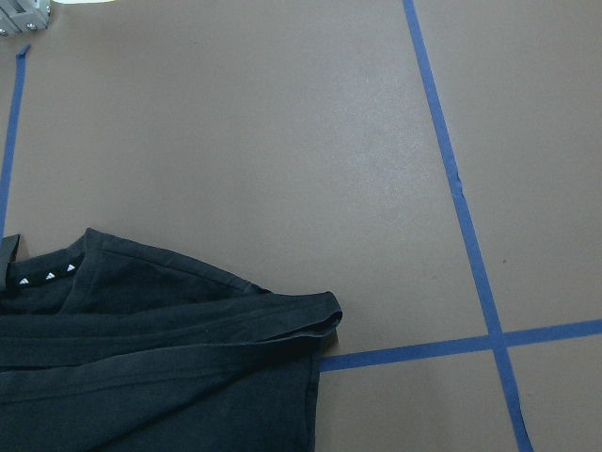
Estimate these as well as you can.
How far away from the viewer does the spot at (569, 319) sit? A rough figure will do.

Approximately 312 mm.

Relative to the camera, is the spot at (266, 293) nearer than the spot at (25, 134)?

yes

Who's farther from the camera here, the spot at (102, 404) or the spot at (308, 168)?

That's the spot at (308, 168).

the depth at the spot at (120, 310)? A rough figure will do.

About 346 mm from the camera.

I want to know how far the spot at (441, 211) is from the camera. A rough figure will do.

I'd say 350 mm.

